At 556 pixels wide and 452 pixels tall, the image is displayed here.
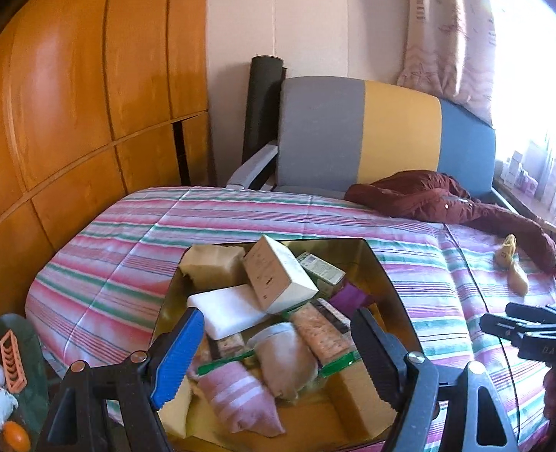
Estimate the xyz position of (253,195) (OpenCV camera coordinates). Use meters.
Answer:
(-0.060, -0.075, 0.566)

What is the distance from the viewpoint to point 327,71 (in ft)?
3.349

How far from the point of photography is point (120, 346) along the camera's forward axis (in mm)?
223

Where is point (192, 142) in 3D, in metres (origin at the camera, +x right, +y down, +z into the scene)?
(-0.449, -0.453, 1.121)

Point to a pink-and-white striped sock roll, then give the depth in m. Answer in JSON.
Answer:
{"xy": [241, 401], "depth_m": 0.154}

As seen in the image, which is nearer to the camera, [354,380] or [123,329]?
[354,380]

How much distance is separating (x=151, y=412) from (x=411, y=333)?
24.1 cm

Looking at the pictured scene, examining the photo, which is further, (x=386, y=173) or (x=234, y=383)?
(x=386, y=173)

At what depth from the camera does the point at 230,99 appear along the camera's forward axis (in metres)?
1.217

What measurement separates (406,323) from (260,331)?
159mm

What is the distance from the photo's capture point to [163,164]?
0.958m

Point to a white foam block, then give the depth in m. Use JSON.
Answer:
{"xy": [230, 314], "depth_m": 0.226}

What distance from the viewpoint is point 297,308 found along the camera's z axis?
254mm

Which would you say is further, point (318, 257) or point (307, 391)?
point (318, 257)

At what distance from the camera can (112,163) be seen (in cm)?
66.2

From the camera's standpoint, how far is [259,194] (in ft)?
1.869

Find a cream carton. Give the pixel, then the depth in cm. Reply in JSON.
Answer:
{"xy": [279, 273], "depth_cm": 25.7}

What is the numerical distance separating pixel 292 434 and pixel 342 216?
16.16 inches

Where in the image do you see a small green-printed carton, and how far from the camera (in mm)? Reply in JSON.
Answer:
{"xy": [320, 269], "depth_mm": 310}

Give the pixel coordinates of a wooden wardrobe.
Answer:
[75,114]

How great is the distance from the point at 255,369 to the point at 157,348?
157 millimetres

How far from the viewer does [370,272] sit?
30.8 cm
